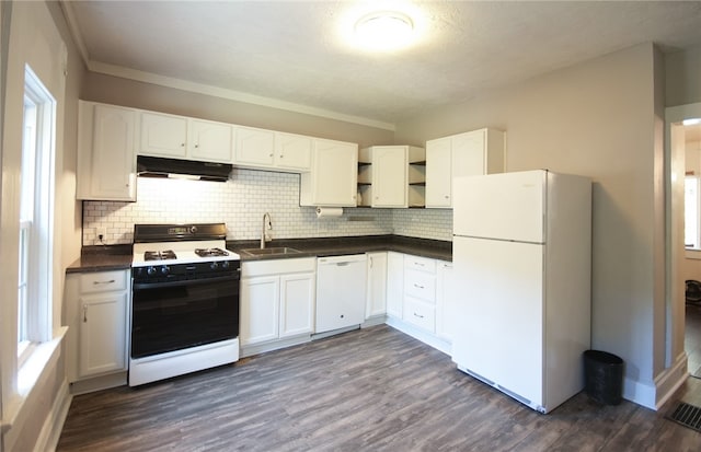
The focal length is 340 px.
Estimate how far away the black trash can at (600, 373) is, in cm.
244.3
